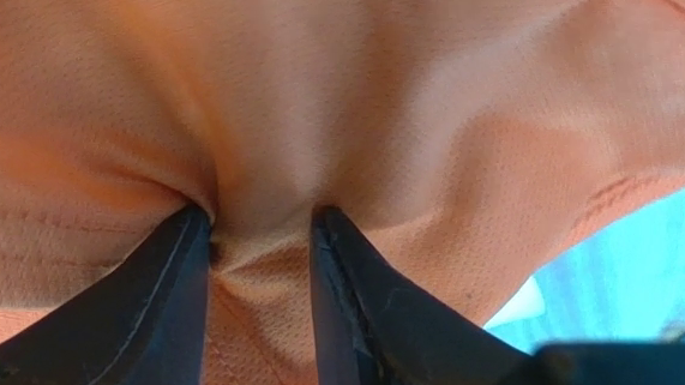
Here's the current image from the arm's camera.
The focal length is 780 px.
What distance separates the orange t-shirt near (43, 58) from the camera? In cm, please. about 12.2 cm
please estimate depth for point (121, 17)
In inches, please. about 4.8 in
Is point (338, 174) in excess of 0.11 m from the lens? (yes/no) yes
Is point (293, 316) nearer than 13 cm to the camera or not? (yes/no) no
